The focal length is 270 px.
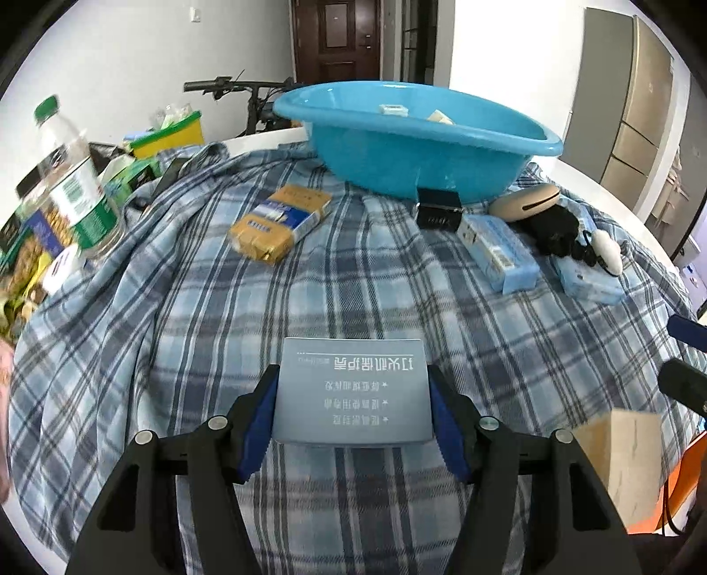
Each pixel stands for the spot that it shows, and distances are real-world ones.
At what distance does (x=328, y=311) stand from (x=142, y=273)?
160 mm

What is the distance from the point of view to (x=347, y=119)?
16.4 centimetres

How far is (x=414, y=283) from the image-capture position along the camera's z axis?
7.56 inches

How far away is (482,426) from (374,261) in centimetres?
15.4

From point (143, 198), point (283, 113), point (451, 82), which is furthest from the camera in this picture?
point (451, 82)

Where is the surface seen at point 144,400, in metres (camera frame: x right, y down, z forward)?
(-0.124, 0.060, 0.117)

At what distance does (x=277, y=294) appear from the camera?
0.614 ft

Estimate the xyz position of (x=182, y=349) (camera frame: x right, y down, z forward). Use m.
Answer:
(-0.118, 0.035, 0.160)

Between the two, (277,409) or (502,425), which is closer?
(502,425)

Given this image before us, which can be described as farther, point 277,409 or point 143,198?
point 143,198

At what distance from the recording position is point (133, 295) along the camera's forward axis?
0.549 feet

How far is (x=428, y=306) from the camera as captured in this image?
0.172 meters

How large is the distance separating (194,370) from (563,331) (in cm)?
26.6

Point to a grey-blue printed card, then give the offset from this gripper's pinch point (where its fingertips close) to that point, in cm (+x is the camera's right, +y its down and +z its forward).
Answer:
[352, 392], offset (0.0, 0.2, -2.7)

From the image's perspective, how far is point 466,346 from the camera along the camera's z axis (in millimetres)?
161

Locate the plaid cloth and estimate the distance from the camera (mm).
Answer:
[199,336], 166 mm

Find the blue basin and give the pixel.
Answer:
(416,142)

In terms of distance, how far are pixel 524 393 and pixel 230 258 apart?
0.800ft

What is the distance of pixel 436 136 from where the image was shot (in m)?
0.151

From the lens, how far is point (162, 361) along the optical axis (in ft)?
0.501
